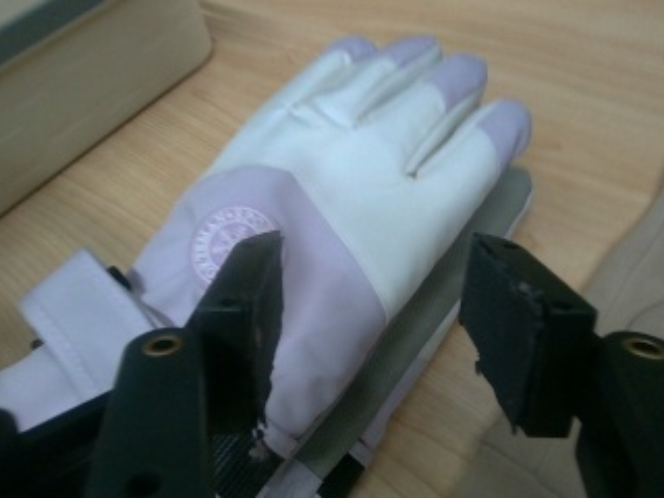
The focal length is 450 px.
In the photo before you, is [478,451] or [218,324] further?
[478,451]

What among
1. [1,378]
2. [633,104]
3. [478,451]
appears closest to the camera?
[1,378]

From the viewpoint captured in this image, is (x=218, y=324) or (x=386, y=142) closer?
(x=218, y=324)

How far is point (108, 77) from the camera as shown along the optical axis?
28.9 centimetres

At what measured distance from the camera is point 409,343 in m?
0.166

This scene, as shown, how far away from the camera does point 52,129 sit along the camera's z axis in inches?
10.95

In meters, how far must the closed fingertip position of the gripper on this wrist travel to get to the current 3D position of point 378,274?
0.023

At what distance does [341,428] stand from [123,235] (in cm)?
17.4

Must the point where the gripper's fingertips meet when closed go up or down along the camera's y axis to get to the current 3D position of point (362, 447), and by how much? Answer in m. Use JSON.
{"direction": "down", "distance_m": 0.060}

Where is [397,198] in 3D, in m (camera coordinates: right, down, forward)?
(0.021, -0.016, 0.146)

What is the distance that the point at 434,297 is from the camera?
17.5 centimetres

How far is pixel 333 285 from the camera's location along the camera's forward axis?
134mm

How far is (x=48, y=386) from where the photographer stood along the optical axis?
12.3 cm

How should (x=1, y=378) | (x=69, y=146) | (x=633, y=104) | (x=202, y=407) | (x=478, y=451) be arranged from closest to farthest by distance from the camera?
1. (x=202, y=407)
2. (x=1, y=378)
3. (x=478, y=451)
4. (x=633, y=104)
5. (x=69, y=146)

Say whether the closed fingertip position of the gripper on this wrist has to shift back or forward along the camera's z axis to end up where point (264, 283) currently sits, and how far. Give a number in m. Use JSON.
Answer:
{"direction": "back", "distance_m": 0.030}

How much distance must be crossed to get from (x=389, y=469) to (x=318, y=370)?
0.213ft

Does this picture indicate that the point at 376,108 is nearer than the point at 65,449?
No

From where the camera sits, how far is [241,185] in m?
0.150

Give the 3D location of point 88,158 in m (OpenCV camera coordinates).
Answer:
(-0.164, -0.061, 0.302)

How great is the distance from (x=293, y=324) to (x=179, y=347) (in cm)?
6.3

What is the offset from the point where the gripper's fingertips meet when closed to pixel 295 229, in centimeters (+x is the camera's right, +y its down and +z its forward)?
(-2.0, -1.3, 3.1)

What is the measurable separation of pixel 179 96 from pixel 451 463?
0.958ft

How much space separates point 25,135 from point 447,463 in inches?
11.35

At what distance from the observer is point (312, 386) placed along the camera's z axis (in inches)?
4.79

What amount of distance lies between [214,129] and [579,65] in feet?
0.746

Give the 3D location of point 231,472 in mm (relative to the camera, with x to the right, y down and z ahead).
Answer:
(-22, 48, 97)

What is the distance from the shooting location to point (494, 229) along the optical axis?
7.41 inches
